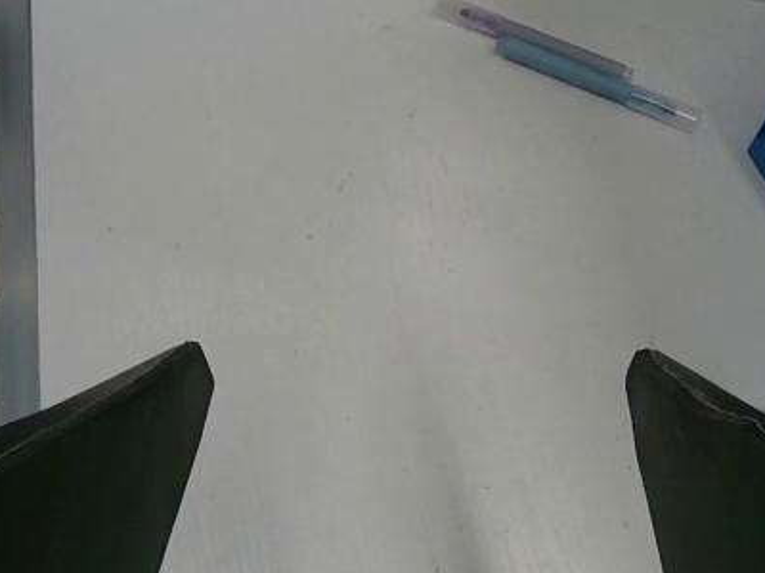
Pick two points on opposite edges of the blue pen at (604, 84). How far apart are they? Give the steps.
Physical size: about 11.8 cm
Opposite edges: (498, 41), (696, 122)
Size in pixels = sqrt((696 - 498)^2 + (122 - 41)^2) = 214 px
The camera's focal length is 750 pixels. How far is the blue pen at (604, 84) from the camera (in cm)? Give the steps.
Depth = focal length * physical size / size in pixels = 750 * 11.8 / 214 = 41.4 cm
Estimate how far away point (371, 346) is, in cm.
34.8
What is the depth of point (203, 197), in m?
0.38
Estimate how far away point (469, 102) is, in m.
0.41
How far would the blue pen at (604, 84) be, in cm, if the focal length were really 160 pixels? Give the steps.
Depth = focal length * physical size / size in pixels = 160 * 11.8 / 214 = 8.8 cm
